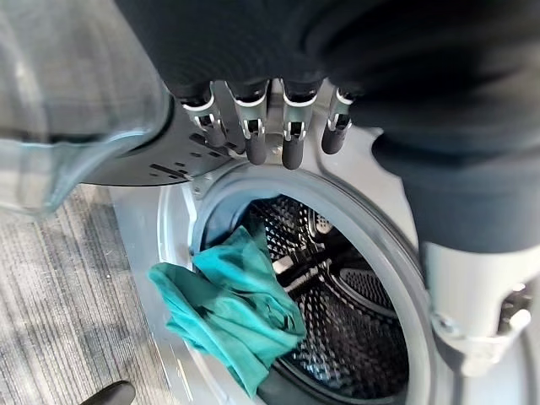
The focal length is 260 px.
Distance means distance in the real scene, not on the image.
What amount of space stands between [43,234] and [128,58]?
0.46 m

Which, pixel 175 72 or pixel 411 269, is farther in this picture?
pixel 411 269

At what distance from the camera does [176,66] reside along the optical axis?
74 millimetres

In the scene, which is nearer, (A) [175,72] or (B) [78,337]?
(A) [175,72]

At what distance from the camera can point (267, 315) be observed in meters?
0.35

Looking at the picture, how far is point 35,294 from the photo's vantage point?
1.429 feet

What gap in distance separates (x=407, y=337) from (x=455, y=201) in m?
0.18

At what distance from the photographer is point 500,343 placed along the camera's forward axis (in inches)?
3.01

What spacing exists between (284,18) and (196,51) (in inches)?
1.01

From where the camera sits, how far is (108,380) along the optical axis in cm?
49.6

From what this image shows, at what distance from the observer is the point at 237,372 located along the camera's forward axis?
1.091 feet

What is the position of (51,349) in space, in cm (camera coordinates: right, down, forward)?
(-38.3, 22.2, 44.3)

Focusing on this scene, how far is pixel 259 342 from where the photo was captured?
1.114 feet

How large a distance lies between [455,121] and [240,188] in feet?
0.83

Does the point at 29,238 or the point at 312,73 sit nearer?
the point at 312,73

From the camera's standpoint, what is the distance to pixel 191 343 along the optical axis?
35.1 cm

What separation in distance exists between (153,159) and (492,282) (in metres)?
0.25

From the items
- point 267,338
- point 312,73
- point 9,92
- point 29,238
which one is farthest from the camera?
point 29,238

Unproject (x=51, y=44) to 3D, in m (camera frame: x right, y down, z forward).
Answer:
(-0.115, -0.089, 0.132)

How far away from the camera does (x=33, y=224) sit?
44.2 cm

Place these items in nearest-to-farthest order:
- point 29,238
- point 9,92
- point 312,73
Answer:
point 312,73, point 9,92, point 29,238

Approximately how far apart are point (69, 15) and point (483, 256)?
186 millimetres

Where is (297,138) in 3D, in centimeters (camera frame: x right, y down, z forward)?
(1.2, -4.5, 14.9)
